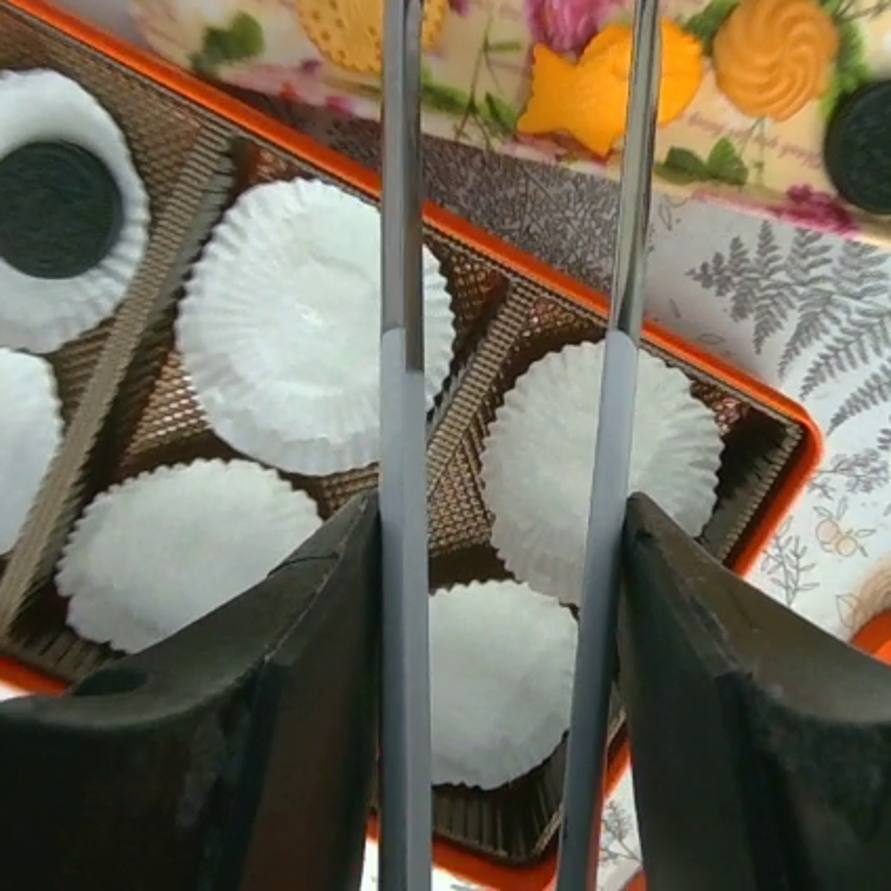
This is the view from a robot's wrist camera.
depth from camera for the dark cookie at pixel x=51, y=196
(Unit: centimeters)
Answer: about 29.9 cm
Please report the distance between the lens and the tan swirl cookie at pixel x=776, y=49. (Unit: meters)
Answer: about 0.297 m
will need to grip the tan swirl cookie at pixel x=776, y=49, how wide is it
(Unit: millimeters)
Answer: about 40 mm
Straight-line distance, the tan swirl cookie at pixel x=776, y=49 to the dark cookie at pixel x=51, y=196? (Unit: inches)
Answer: about 9.6 in
